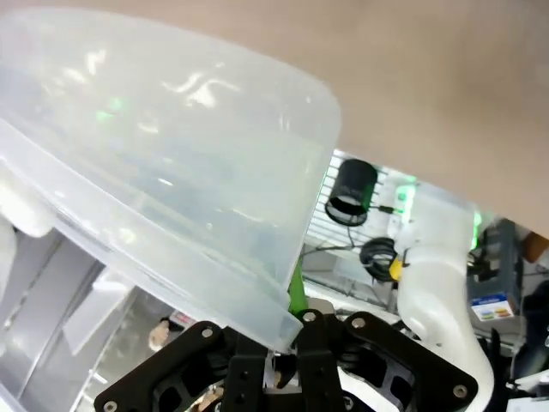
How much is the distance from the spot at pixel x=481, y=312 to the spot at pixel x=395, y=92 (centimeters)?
159.8

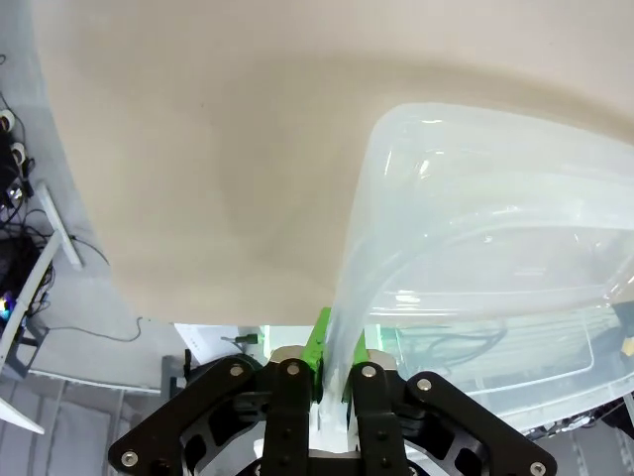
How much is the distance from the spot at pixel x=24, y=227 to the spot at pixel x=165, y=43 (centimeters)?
145.0

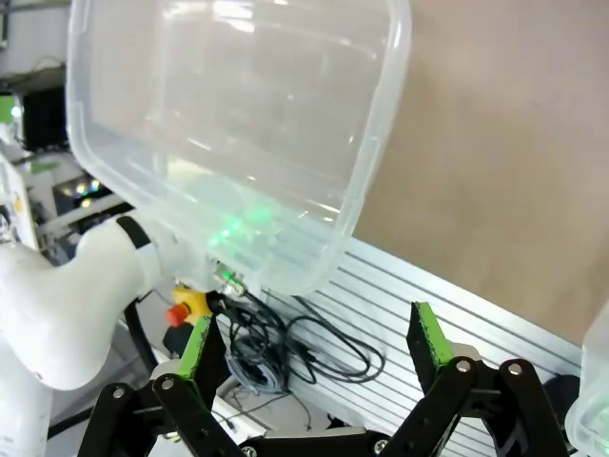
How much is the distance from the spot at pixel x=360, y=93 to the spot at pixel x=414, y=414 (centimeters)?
23.4

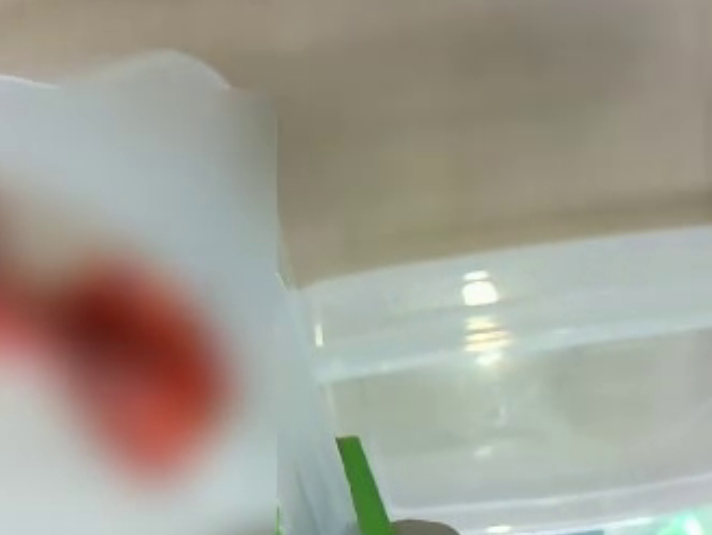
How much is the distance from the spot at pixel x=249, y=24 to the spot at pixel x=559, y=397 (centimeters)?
21.4

